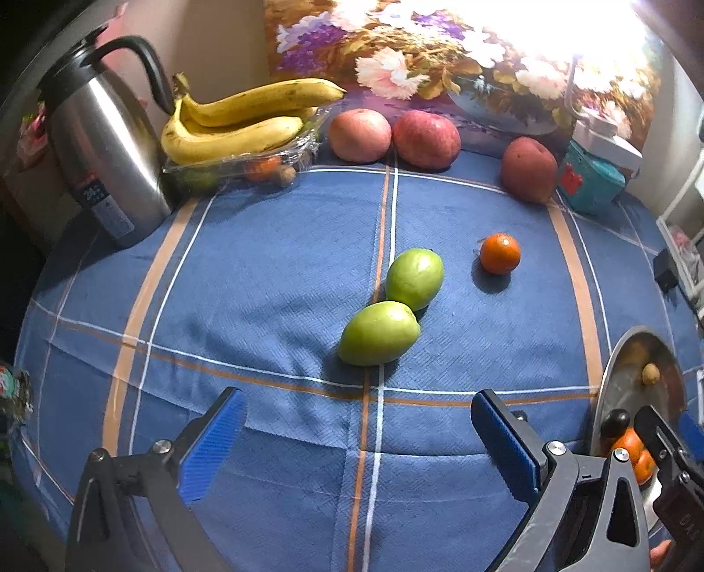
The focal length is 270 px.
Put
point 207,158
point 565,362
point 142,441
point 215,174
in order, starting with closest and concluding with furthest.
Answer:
point 142,441
point 565,362
point 207,158
point 215,174

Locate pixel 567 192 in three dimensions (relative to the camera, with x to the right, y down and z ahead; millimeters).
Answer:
(291, -161, 260)

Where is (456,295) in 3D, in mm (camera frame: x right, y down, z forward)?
(80, -11, 203)

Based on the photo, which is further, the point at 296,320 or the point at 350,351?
the point at 296,320

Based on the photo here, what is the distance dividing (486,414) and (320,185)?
0.831ft

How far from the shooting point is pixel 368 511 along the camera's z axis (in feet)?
0.450

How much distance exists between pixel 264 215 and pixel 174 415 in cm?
19.7

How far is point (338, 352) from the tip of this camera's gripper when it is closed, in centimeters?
4.5

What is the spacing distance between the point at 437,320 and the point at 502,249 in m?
0.079

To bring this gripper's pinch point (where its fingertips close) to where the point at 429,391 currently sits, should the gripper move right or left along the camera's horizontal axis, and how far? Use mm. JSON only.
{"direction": "right", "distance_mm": 50}

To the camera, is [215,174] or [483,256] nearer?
[483,256]

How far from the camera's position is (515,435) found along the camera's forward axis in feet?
0.233

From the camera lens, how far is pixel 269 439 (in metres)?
0.157

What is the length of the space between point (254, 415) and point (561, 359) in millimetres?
243

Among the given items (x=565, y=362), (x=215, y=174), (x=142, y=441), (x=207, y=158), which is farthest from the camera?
(x=215, y=174)

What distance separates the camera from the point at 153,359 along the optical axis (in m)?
0.179

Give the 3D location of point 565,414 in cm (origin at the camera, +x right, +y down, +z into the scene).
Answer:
(16.8, 8.4, 15.6)

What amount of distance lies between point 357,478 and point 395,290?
0.412 ft

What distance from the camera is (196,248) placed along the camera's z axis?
0.228 m

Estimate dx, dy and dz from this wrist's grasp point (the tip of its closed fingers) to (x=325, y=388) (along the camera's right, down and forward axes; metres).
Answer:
(-0.020, 0.018, 0.042)

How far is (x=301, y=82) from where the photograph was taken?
19.4 cm

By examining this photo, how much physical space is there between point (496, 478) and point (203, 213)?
14.25 inches

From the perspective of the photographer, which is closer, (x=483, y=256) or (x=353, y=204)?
(x=483, y=256)

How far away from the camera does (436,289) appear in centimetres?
17.9

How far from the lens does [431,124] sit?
0.228m

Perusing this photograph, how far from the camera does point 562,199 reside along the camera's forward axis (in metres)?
0.266

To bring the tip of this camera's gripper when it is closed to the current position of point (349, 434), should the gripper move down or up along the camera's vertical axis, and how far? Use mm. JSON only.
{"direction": "down", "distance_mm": 45}
